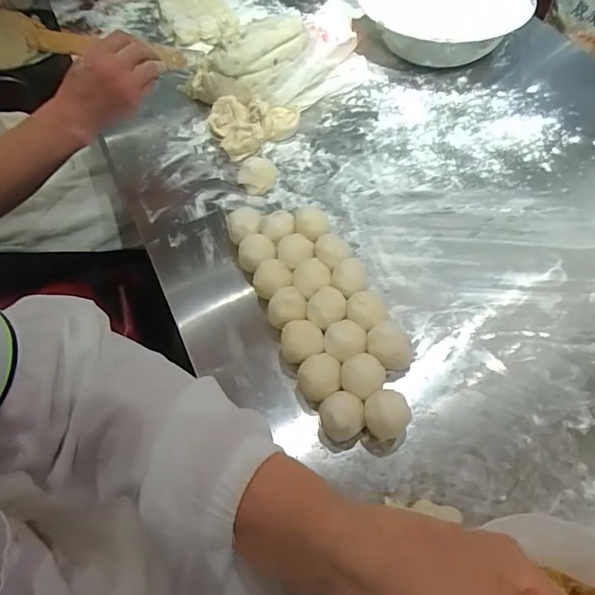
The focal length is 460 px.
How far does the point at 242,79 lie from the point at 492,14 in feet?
1.66

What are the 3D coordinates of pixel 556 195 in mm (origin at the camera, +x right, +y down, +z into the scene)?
(347, -136, 599)

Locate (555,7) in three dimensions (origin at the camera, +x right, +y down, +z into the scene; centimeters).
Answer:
(91.7, -103.3, 157.6)

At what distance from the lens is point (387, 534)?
23.7 cm

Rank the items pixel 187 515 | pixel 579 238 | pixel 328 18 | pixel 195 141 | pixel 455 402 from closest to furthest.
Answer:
pixel 187 515, pixel 455 402, pixel 579 238, pixel 195 141, pixel 328 18

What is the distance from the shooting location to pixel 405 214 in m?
0.60

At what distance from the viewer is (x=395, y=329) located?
460 millimetres

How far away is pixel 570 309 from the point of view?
51.3 cm

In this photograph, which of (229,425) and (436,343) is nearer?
(229,425)

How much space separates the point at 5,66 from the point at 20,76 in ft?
0.16

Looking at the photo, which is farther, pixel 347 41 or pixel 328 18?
pixel 328 18

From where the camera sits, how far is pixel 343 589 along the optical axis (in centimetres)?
24.7

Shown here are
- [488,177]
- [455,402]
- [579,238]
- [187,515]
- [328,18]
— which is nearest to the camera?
[187,515]

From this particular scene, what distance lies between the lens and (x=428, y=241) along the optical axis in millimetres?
569

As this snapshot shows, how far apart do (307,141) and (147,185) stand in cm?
23.7

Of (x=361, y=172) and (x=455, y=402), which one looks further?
(x=361, y=172)

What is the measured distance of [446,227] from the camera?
579mm

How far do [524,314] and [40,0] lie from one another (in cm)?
225.5

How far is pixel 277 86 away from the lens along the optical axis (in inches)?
27.30

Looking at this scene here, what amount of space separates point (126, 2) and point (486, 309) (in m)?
0.92

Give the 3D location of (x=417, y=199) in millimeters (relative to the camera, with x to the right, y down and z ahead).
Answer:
(161, -130, 608)

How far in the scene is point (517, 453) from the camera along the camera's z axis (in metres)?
0.43

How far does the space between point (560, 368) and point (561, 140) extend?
0.36 m
